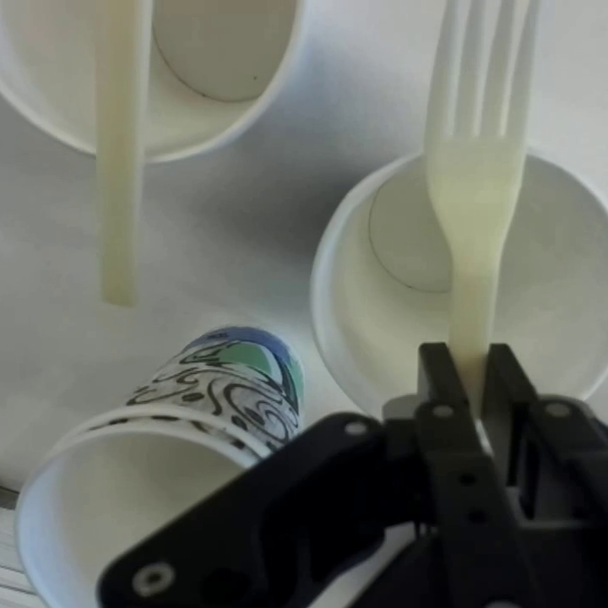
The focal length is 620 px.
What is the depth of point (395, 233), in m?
0.27
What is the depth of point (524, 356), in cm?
18.9
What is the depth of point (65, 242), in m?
0.28
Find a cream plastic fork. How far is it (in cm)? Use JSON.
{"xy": [478, 115], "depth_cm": 14.1}
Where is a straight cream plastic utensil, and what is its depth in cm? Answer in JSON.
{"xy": [129, 74], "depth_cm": 14.5}
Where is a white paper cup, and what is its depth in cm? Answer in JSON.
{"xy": [545, 252], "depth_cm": 17.5}
